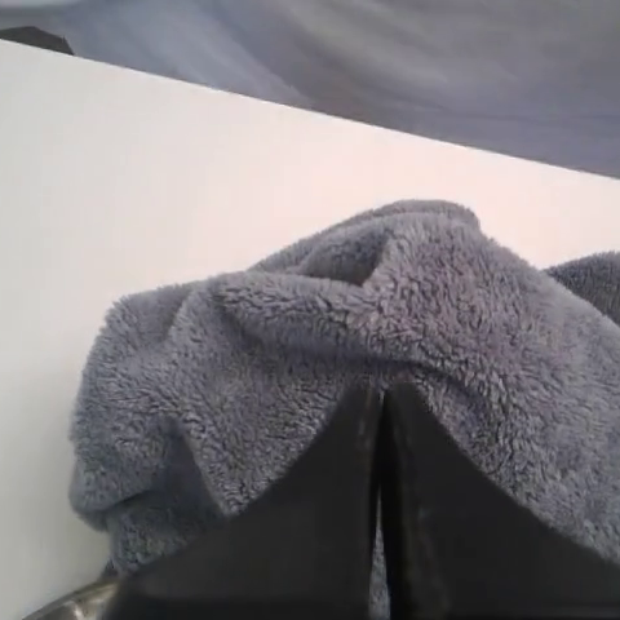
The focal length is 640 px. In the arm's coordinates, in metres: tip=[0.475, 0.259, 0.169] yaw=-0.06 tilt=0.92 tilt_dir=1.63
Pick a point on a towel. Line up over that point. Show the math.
Towel: at (575, 377)
Where the gripper would land: (428, 585)
Offset right in the image ~ 0.052 m
Offset up in the image ~ 0.042 m
Image right, in the arm's axes = (cos(yaw), sin(yaw)) = (cos(-0.06), sin(-0.06)) = (0.998, -0.060)
Image up, in the arm's axes = (-sin(yaw), cos(yaw)) = (0.060, 0.998)
Move = offset right * image right + offset up * image up = 0.052 * (0.998, -0.060) + 0.042 * (0.060, 0.998) = (0.054, 0.039) m
New position = tip + move = (0.475, 0.259) + (0.054, 0.039) = (0.529, 0.298) m
Length of the move = sqrt(0.054**2 + 0.039**2) = 0.067 m
Lined up to begin with (within 0.02 m)? 0.067 >= 0.02, so no
